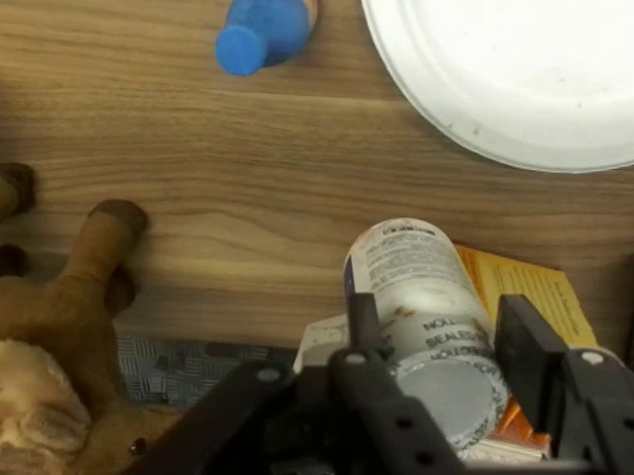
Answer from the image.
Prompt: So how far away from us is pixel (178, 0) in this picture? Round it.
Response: Depth: 30 cm.

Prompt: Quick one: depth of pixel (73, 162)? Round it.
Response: Maybe 35 cm.

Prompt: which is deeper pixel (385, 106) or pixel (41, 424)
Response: I'd go with pixel (385, 106).

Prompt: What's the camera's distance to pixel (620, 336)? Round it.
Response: 36 cm, roughly.

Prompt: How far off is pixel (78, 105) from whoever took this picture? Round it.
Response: Close to 33 cm.

